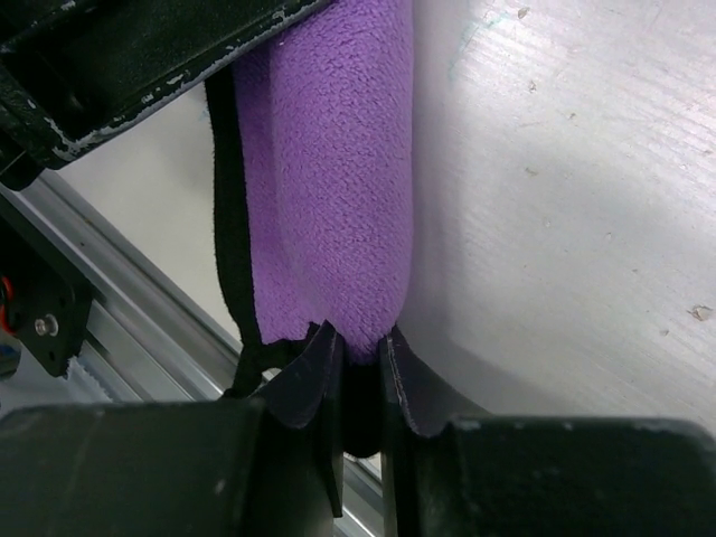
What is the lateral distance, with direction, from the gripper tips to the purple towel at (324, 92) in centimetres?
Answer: left: 1.0 cm
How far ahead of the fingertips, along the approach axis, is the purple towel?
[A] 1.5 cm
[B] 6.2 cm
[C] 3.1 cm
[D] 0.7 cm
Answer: [C] 3.1 cm
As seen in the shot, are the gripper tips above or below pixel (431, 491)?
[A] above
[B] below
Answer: [A] above
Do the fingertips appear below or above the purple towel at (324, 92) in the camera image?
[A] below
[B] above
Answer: [A] below
